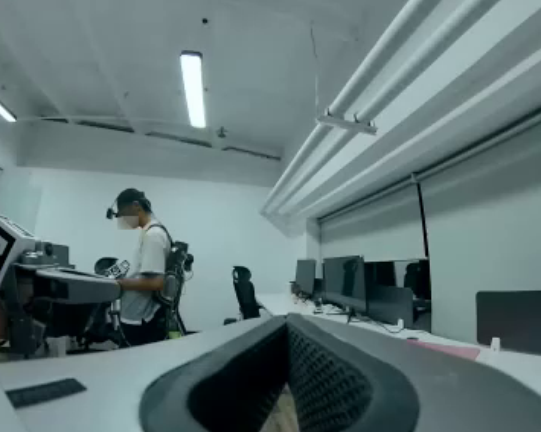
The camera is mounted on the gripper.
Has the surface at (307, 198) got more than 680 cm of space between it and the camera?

nope

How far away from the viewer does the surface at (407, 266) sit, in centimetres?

155.3 cm

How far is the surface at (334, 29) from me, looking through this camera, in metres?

1.669 m

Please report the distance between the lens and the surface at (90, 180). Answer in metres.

3.364 m

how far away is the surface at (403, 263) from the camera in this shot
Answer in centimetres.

160.3 cm

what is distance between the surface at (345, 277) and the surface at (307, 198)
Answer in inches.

58.0 in

